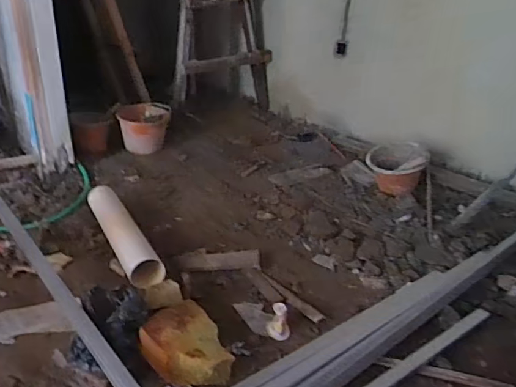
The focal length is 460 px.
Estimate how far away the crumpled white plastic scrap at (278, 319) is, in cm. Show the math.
Endpoints: (275, 302), (280, 341)
Physical size ≈ 11.2 cm
Size in pixels = √((280 - 275)² + (341 - 302)²) = 39 px
Depth = focal length · physical size / size in pixels = 460 · 11.2 / 39 = 132.1 cm
